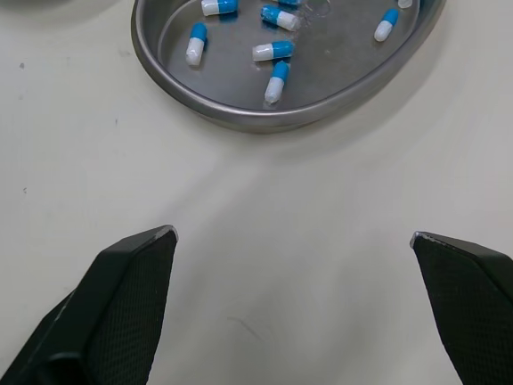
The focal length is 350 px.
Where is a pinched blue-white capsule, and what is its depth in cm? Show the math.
Position in the image: (279, 49)
Edges: (253, 53), (293, 47)
Span in the image = sqrt((293 - 253)**2 + (53 - 47)**2) = 40 px
True span ~ 2.0 cm
Distance = focal length * true span / span in the image = 350 * 2.0 / 40 = 17.5 cm
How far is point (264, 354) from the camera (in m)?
0.140
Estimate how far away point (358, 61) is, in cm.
18.4
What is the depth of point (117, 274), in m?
0.066
